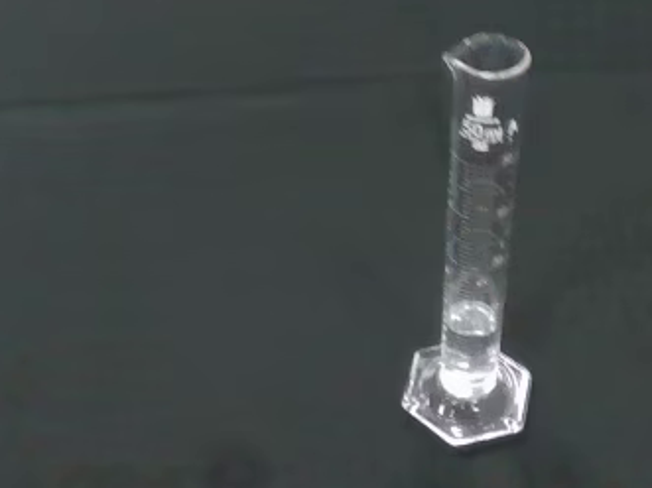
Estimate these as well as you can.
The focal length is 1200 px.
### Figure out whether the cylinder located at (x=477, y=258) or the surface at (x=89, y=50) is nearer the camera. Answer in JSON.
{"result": "cylinder located at (x=477, y=258)"}

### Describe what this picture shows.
A clear graduated cylinder holding a little clear liquid stands on the right against a plain, dark background.

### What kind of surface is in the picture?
A plain, dark surface

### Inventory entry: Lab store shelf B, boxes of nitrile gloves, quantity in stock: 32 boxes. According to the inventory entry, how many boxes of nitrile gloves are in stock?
There are 32 boxes of nitrile gloves in stock.

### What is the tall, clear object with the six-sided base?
It is a graduated cylinder.

